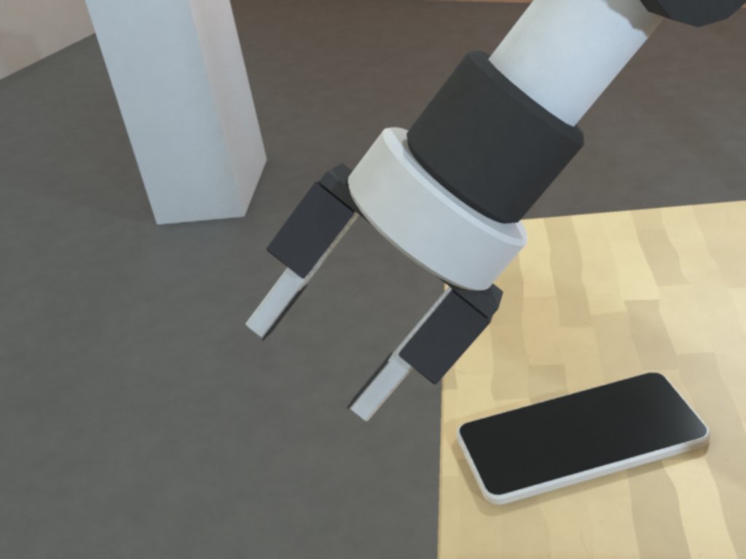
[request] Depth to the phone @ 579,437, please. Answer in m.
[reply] 0.61
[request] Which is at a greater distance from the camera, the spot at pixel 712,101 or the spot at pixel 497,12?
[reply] spot at pixel 497,12
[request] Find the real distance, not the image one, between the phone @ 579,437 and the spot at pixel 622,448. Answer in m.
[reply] 0.03
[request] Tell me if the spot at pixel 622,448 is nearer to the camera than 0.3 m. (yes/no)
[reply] No
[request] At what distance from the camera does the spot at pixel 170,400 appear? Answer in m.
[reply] 1.89
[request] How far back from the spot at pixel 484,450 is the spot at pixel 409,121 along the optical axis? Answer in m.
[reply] 2.29
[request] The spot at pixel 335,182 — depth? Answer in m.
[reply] 0.35
